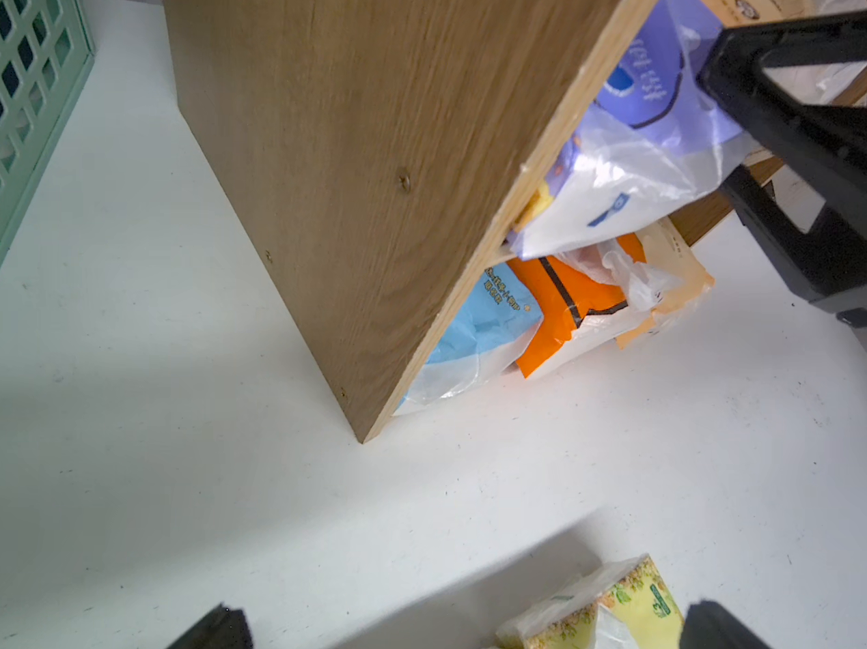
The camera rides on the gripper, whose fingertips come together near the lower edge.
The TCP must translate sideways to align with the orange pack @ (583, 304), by 6.7 cm to the right.
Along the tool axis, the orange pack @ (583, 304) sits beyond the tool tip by 19.3 cm.
